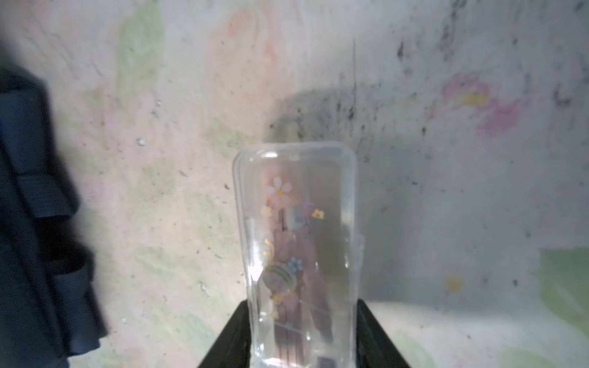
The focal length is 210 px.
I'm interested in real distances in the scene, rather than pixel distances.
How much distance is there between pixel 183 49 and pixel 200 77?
14 millimetres

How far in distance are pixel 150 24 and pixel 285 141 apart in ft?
0.28

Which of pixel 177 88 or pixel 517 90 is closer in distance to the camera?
pixel 517 90

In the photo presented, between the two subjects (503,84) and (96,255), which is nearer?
(503,84)

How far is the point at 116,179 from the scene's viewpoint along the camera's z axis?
131mm

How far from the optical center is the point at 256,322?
9.0 centimetres

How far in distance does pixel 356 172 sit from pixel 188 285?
12.5 cm

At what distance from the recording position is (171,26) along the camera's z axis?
0.10m

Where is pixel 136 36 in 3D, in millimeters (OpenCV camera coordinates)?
(-83, -74, 105)

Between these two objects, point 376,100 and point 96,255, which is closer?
point 376,100

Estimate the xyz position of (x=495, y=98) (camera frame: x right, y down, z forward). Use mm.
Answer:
(70, -31, 73)

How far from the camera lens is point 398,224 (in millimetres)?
92

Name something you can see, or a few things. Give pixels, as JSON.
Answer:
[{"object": "clear case", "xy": [296, 223]}]

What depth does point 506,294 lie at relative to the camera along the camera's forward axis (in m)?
0.09

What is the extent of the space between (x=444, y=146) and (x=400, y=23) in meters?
0.05

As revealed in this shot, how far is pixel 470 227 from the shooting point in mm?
84

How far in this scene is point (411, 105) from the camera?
0.08m

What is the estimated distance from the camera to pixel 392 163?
87mm
